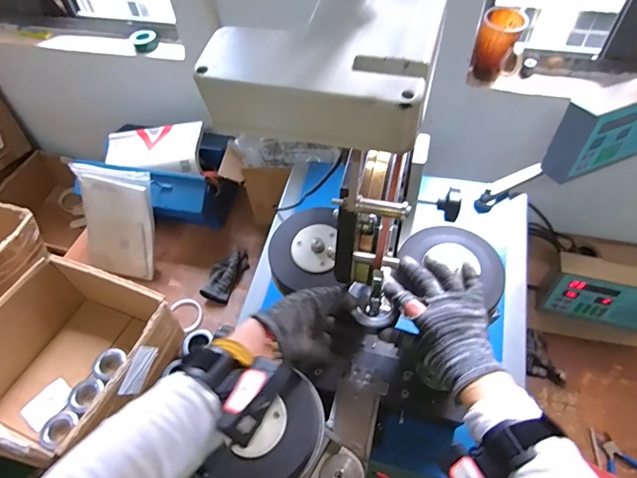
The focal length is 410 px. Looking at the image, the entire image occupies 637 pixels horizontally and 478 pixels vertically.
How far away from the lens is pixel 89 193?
38.76 inches

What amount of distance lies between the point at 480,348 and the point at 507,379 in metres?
0.038

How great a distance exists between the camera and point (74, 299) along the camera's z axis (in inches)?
37.41

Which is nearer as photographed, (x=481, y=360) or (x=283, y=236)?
(x=481, y=360)

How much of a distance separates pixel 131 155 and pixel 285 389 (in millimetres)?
868

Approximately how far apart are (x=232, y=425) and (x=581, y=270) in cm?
77.9

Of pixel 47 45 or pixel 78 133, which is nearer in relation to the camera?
pixel 47 45

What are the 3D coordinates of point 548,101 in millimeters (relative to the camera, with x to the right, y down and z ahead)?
(452, -268, 798)

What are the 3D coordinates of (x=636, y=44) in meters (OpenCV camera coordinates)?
(0.613, -0.375, 0.786)

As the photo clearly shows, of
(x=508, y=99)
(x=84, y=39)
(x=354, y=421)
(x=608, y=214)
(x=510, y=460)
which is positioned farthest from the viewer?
(x=84, y=39)

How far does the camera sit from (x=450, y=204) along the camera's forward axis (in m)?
0.691

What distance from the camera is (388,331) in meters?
0.476

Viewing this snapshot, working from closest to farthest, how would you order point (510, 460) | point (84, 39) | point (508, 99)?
point (510, 460) → point (508, 99) → point (84, 39)

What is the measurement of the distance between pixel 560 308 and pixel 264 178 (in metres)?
0.735

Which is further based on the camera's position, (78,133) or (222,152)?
(78,133)

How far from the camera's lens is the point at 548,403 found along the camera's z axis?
0.808 metres

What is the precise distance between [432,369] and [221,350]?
0.222 metres

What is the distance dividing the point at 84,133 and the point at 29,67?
24.4 centimetres

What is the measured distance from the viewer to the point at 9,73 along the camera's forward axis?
114.7cm

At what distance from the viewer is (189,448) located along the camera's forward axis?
33.2 centimetres

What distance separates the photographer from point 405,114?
184mm

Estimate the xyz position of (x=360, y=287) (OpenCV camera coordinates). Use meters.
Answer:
(0.053, 0.060, 0.508)

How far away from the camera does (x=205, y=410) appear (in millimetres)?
343
